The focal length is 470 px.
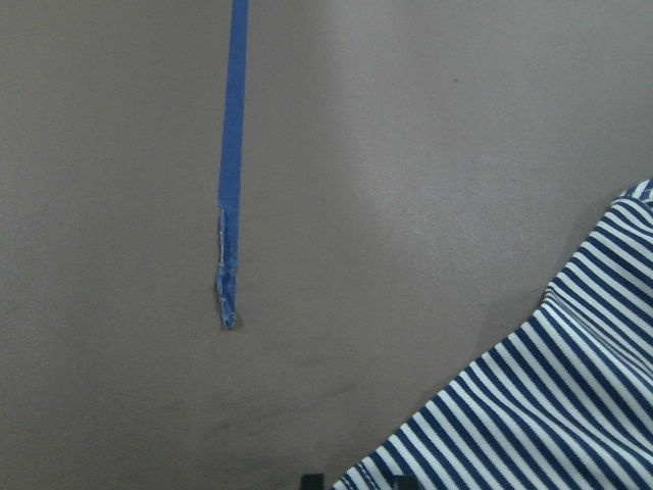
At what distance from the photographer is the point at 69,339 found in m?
0.182

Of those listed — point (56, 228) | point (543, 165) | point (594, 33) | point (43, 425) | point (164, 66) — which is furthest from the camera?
point (594, 33)

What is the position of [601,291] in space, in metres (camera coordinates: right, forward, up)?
(0.117, 0.201, -0.019)

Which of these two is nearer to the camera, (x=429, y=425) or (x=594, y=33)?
(x=429, y=425)

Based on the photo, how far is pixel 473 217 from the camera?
21.8 cm

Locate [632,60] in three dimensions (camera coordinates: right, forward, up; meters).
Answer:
(0.181, 0.279, 0.111)

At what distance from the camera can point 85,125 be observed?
0.782 feet

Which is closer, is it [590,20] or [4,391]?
[4,391]

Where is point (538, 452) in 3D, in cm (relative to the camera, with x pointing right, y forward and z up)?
(7.4, 16.6, -7.2)

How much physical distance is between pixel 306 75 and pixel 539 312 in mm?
171

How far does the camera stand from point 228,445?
16.6cm

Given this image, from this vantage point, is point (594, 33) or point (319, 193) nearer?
point (319, 193)

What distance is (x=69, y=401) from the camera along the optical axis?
0.171 meters

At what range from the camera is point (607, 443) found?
0.168 meters

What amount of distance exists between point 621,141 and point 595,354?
130mm

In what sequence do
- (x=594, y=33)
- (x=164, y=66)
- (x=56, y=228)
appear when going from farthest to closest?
(x=594, y=33)
(x=164, y=66)
(x=56, y=228)

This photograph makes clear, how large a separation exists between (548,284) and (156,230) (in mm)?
171

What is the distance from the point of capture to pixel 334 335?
188 millimetres

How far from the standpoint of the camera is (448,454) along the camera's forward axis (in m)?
0.166

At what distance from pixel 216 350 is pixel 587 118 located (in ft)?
0.733

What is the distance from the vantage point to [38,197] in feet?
0.705

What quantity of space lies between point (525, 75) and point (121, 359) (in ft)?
0.831

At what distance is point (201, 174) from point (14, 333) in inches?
3.97
